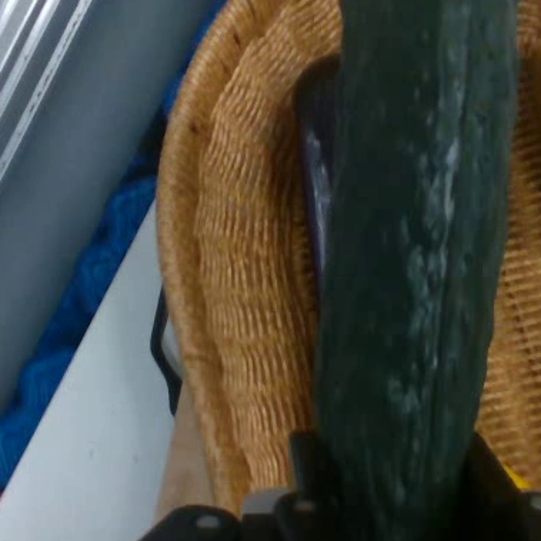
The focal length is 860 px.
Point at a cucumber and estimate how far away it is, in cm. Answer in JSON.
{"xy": [424, 114], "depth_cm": 14.2}
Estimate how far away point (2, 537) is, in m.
0.448
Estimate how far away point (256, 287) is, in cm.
39.3
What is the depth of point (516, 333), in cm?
37.5
